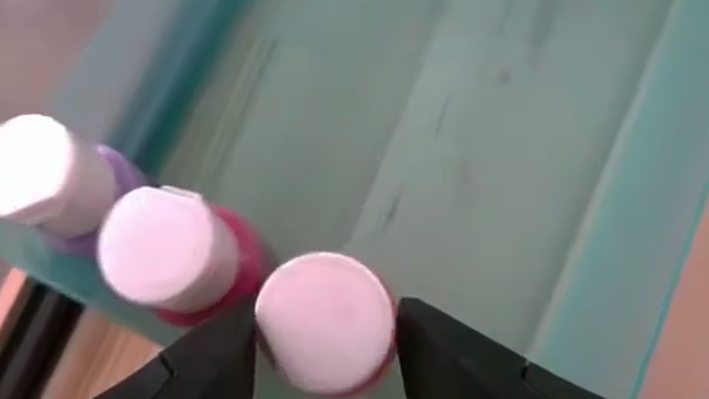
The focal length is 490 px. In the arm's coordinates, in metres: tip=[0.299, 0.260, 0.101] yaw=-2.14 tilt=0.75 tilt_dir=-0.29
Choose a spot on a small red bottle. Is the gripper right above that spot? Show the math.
Small red bottle: at (321, 322)
Where the gripper would land: (331, 328)
Offset right in the picture ~ 0.000 m
Offset up in the picture ~ -0.002 m
Picture right, in the arm's axes = (cos(yaw), sin(yaw)) = (cos(-2.14), sin(-2.14)) = (-0.539, -0.842)
Picture up, in the arm's axes = (-sin(yaw), cos(yaw)) = (0.842, -0.539)
Move = offset right * picture right + offset up * picture up = 0.000 * (-0.539, -0.842) + (-0.002) * (0.842, -0.539) = (-0.002, 0.001) m
Goal = tip + move = (0.299, 0.260) + (-0.002, 0.001) = (0.297, 0.261) m
Length of the move = sqrt((-0.002)**2 + 0.001**2) = 0.002 m
Lined up (within 0.02 m)? 0.002 < 0.02, so yes
